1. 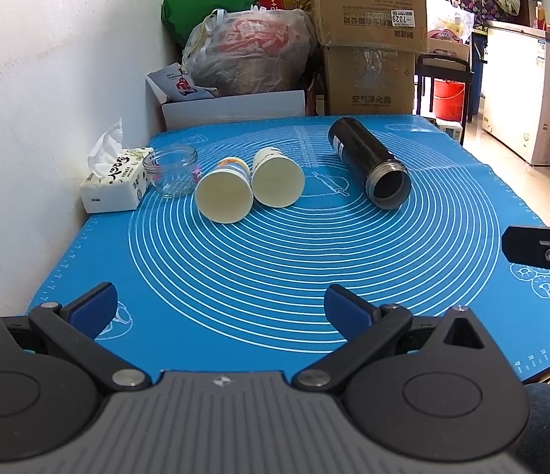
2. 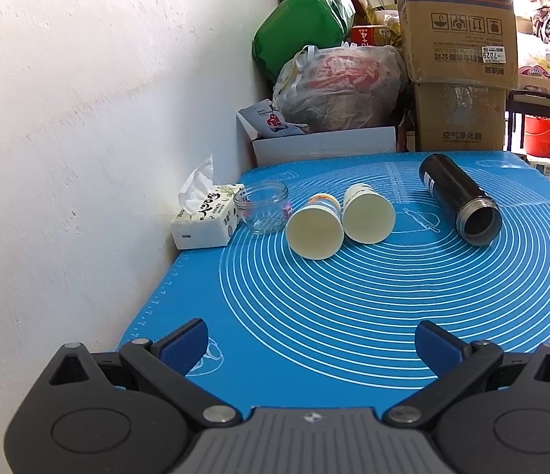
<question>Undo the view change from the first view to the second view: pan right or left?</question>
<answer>right</answer>
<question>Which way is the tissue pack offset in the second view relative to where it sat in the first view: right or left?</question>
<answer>right</answer>
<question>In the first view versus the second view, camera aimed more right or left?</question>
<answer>right</answer>
